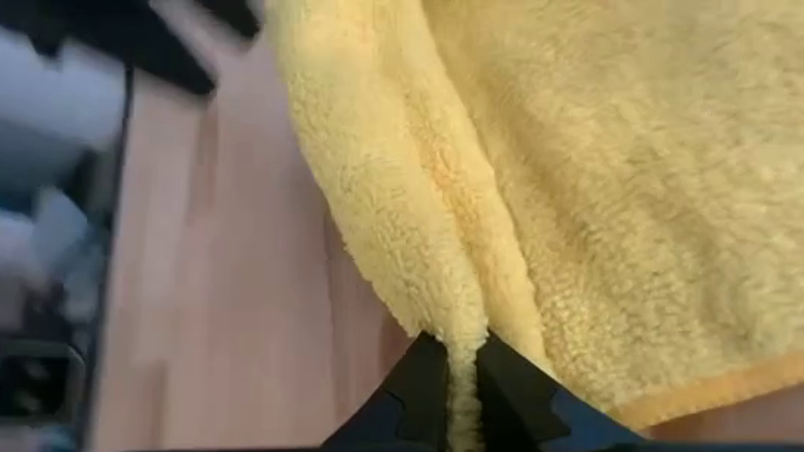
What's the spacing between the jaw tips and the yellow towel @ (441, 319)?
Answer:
~0.010m
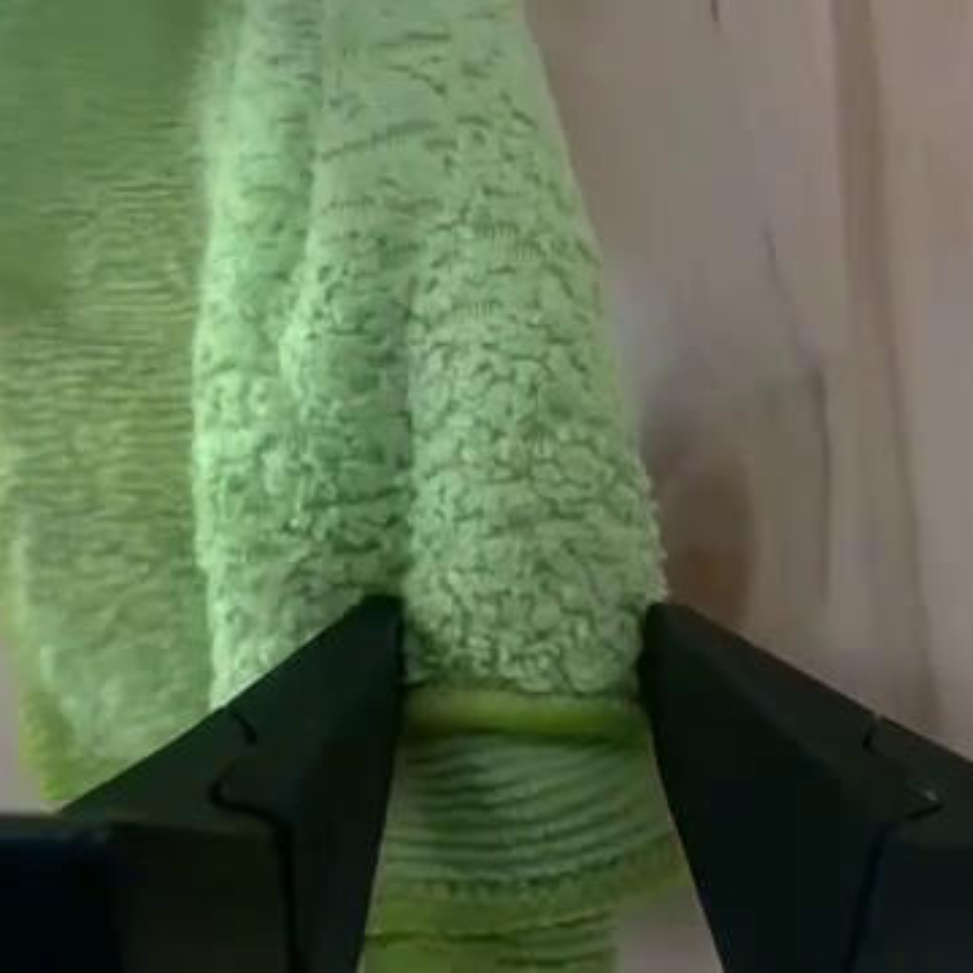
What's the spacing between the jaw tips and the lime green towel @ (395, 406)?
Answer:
~0.035m
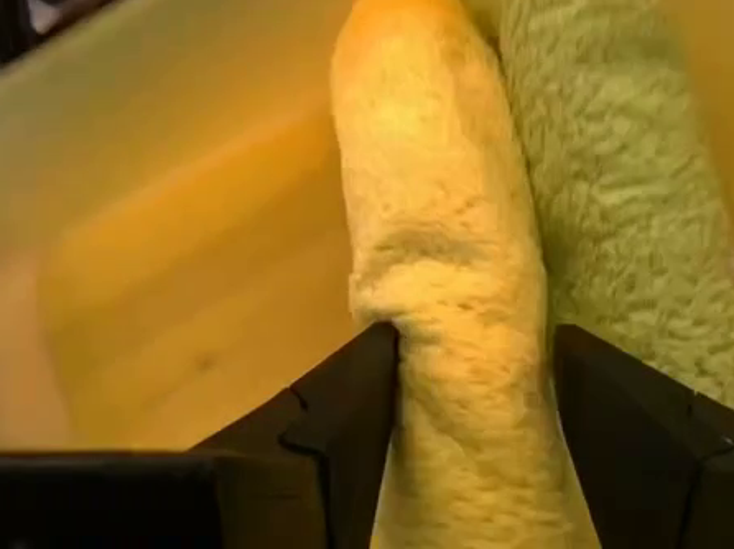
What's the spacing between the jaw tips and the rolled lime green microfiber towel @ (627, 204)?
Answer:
~0.041m
